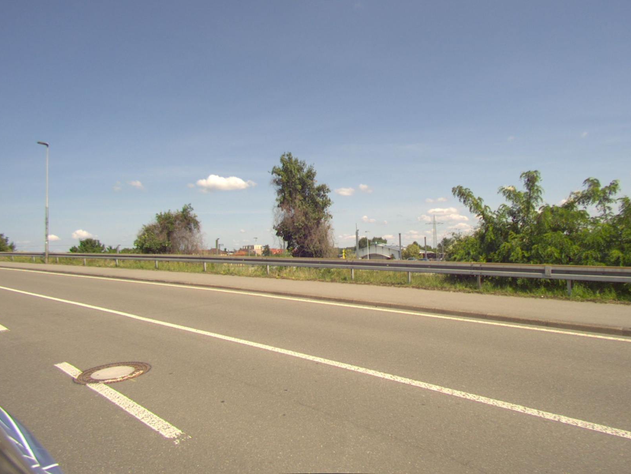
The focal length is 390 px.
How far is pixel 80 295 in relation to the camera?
11765 millimetres

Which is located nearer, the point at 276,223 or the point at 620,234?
the point at 620,234

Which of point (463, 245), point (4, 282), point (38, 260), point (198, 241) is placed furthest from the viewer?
point (38, 260)

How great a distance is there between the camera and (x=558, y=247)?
8.92 metres

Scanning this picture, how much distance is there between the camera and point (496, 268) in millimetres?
9535

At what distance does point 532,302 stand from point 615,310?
4.71 feet

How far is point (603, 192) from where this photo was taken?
9.34 meters

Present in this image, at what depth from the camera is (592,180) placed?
35.7ft

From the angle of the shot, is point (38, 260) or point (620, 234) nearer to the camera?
point (620, 234)

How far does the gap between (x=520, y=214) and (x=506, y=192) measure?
1.01 meters

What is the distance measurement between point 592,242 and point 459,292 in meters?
3.16

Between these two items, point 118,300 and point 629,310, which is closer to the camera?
point 629,310

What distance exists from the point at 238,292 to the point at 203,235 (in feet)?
53.0

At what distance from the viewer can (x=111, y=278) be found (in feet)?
55.5

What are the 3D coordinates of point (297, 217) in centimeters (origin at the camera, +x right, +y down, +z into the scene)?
(-78, -81, 1733)

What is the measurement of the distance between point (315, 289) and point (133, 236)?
19.2m

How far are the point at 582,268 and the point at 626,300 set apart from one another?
0.97m

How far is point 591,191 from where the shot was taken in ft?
30.9

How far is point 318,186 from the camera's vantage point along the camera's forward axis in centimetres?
1774

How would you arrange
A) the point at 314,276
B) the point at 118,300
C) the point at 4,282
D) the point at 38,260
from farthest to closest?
1. the point at 38,260
2. the point at 4,282
3. the point at 314,276
4. the point at 118,300

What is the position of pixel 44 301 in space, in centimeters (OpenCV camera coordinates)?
(-710, 163, 1064)

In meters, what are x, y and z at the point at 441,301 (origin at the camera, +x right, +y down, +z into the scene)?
(2.76, 1.36, 8.48)

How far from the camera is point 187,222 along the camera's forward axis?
84.7 ft
